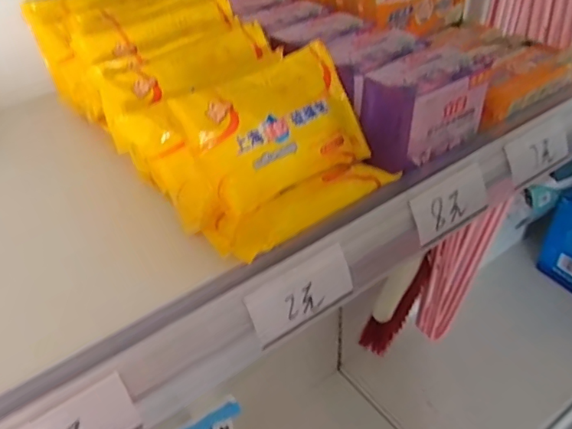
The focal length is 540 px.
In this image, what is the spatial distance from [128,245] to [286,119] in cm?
22.8

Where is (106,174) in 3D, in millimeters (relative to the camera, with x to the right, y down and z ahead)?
(-153, -34, 460)

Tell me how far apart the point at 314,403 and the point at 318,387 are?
43 mm

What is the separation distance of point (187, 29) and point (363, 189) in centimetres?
17.6

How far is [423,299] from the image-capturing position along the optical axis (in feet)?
3.622

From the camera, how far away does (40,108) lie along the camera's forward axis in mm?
447

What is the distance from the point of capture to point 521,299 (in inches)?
59.16

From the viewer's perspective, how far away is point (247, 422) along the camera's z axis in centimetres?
122.3

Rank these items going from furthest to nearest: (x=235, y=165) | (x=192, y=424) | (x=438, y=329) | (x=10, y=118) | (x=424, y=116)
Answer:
(x=438, y=329), (x=192, y=424), (x=10, y=118), (x=424, y=116), (x=235, y=165)

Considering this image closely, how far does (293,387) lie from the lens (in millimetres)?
1211

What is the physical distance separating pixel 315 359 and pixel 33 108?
88.5 cm

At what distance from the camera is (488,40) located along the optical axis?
1.578 feet

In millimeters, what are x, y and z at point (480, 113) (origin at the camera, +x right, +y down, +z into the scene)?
(132, -68, 366)

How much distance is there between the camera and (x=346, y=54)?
1.214 ft

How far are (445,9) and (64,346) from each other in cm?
44.3

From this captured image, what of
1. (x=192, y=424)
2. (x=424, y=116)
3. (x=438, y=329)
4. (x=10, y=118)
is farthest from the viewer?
(x=438, y=329)

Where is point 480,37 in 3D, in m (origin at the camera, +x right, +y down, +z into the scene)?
(0.179, -0.162, 0.495)

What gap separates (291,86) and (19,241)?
280mm

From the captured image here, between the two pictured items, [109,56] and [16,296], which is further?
[16,296]

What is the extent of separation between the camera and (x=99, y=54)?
1.164ft

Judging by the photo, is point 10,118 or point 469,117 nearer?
point 469,117

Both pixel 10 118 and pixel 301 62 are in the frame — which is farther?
pixel 10 118

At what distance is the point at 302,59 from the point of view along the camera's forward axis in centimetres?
33.4
